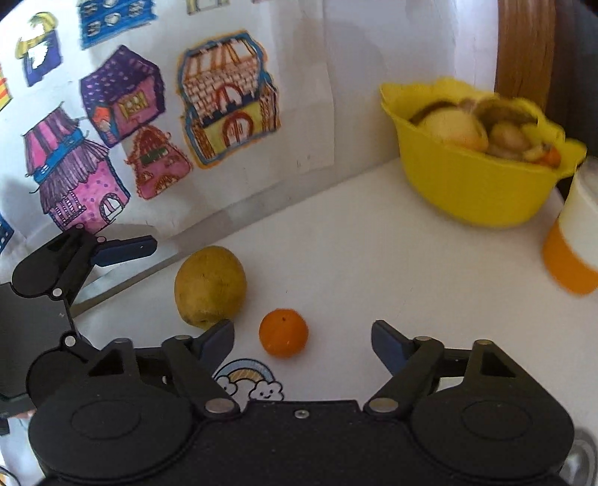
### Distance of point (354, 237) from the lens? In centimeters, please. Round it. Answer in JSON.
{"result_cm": 25}

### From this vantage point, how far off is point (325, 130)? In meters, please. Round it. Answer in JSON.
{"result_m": 0.26}

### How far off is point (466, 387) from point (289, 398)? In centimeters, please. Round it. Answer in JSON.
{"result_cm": 14}

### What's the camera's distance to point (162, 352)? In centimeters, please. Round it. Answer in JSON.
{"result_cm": 8}

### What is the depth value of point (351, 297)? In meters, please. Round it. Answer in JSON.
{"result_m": 0.21}

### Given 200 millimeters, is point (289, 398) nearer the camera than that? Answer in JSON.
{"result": true}

